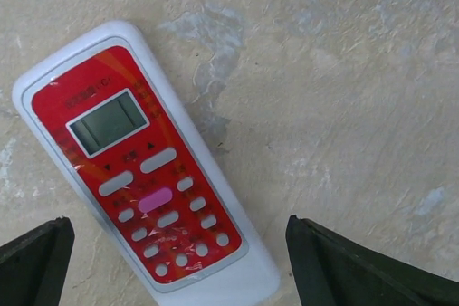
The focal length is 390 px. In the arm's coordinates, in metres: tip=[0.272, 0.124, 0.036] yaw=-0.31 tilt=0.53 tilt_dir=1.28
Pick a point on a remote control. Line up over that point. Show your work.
Remote control: at (147, 175)
Going straight down, the gripper lands at: (180, 212)
Error right in the image ≈ -0.012 m
Error up in the image ≈ 0.016 m
Image right, in the arm's axes = (cos(yaw), sin(yaw)) = (cos(-0.31), sin(-0.31)) = (0.952, -0.305)
Image up, in the arm's axes = (-sin(yaw), cos(yaw)) = (0.305, 0.952)
Move = error right × image right + error up × image up = -0.012 × (0.952, -0.305) + 0.016 × (0.305, 0.952) = (-0.007, 0.019) m
Target = tip + move = (0.272, 0.124) + (-0.007, 0.019) = (0.265, 0.143) m
Distance to move = √((-0.007)² + 0.019²) = 0.02025 m
Lined up already (within 0.02 m)? 0.02025 ≥ 0.02, so no
